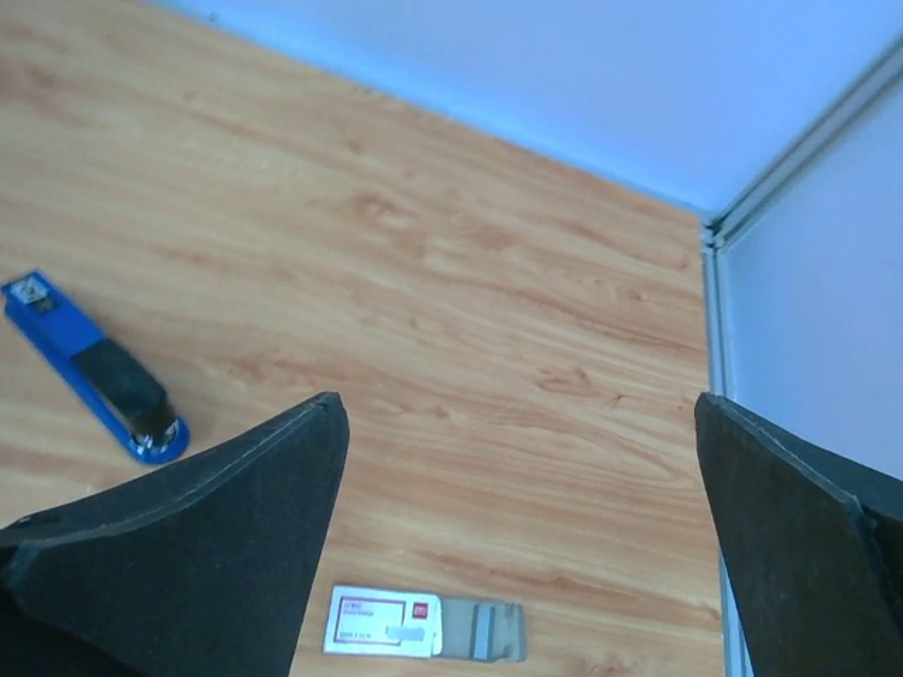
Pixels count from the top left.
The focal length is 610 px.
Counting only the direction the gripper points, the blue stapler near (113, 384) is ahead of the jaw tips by 5 inches.
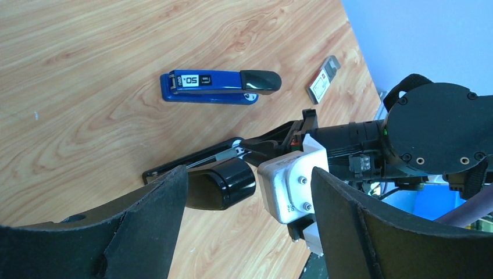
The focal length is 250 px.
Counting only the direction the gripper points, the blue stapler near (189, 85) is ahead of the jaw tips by 6 inches.
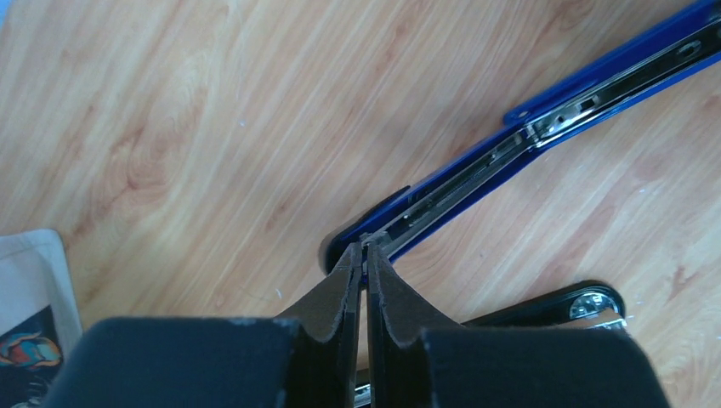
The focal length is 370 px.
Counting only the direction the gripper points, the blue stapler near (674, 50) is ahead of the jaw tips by 4 inches.
